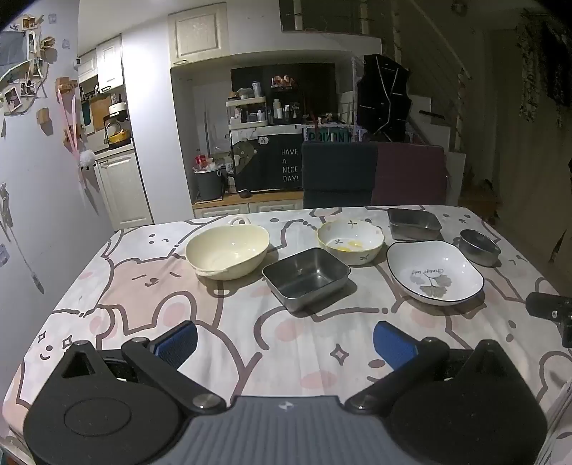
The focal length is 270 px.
1. Which has the larger distance to the camera, point column 294, row 35 or point column 187, row 201?
point column 187, row 201
2. How far from point column 187, row 201 is point column 390, row 122?
about 1.90 m
3. Is point column 390, row 122 farther from the camera than point column 365, row 224, or is it the other way around?
point column 390, row 122
